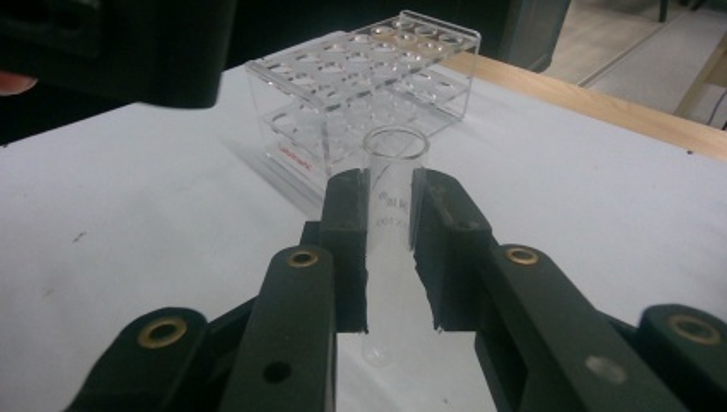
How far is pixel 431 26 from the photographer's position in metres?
0.295

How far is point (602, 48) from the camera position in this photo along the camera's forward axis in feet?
7.277

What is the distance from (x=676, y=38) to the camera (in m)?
2.317

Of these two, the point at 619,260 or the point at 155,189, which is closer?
the point at 619,260

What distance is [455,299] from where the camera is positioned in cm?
8.1

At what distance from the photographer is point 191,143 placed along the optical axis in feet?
1.006

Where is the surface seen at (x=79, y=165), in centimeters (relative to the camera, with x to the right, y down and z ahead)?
(-22.0, -3.1, 28.7)

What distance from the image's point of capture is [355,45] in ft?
0.896

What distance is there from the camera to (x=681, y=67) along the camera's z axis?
2.015m

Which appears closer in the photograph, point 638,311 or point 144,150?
point 638,311

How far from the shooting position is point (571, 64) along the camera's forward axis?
6.747 ft

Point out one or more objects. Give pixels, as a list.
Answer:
- empty clear acrylic tube rack [360, 95]

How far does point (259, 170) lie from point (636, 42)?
2.858 m

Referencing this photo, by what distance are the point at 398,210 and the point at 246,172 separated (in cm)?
21.5

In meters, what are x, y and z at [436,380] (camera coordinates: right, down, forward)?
(0.033, 0.079, 0.168)

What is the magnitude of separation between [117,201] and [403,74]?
0.703 ft

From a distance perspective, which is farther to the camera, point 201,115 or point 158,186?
point 201,115

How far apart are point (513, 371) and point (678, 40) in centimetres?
313.6
